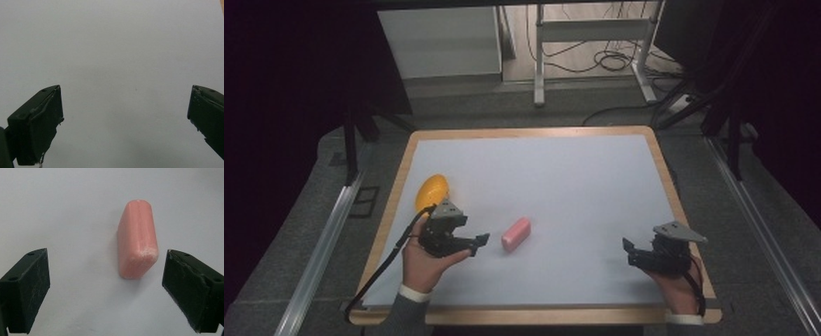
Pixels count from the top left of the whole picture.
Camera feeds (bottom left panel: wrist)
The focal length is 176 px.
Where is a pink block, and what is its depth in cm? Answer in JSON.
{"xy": [137, 239], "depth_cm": 16.7}
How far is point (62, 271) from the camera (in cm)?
20.2
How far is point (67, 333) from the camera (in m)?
0.172
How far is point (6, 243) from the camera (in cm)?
21.1
